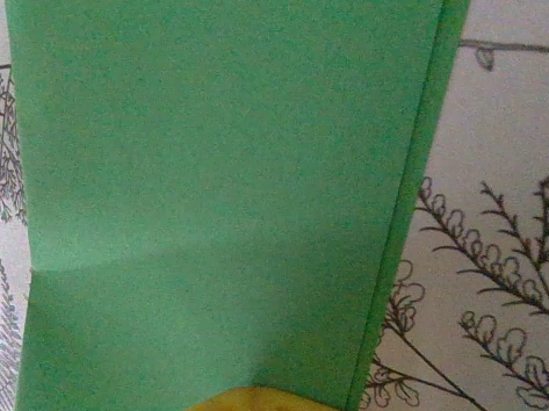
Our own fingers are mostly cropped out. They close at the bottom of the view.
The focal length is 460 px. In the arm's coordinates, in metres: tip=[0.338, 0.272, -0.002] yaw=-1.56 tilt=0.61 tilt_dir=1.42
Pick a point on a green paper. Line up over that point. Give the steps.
Green paper: pixel (218, 109)
Spot straight below the gripper: (259, 409)
Error right in the picture ≈ -0.007 m
Error up in the picture ≈ 0.060 m
Picture right, in the arm's axes = (cos(yaw), sin(yaw)) = (cos(-1.56), sin(-1.56)) = (0.011, -1.000)
Picture up, in the arm's axes = (-sin(yaw), cos(yaw)) = (1.000, 0.011)
Move = error right * picture right + error up * picture up = -0.007 * (0.011, -1.000) + 0.060 * (1.000, 0.011) = (0.060, 0.008) m
Goal = tip + move = (0.338, 0.272) + (0.060, 0.008) = (0.398, 0.280) m
Length of the move = sqrt(0.060^2 + 0.008^2) = 0.061 m
Lined up already (within 0.02 m)? 0.061 >= 0.02, so no
